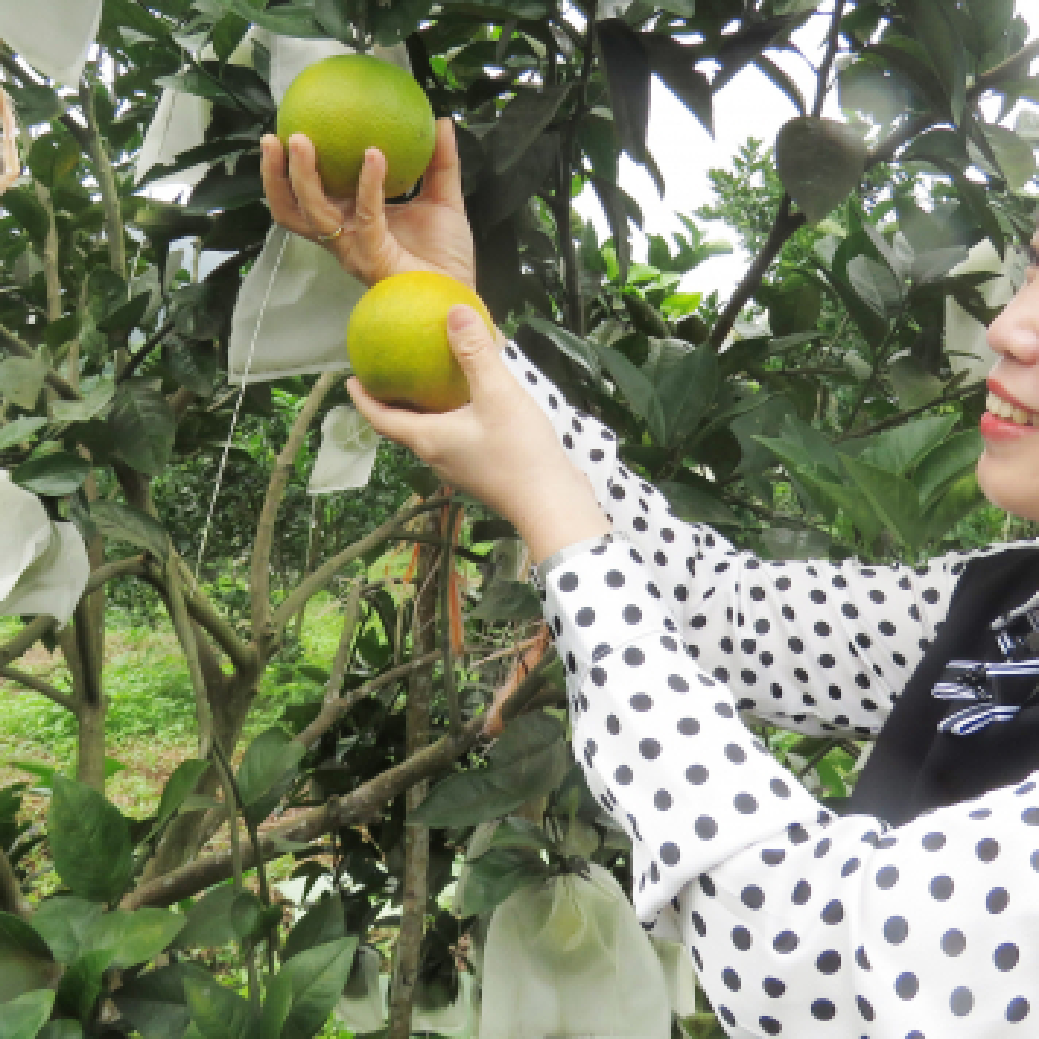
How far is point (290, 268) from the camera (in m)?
0.974
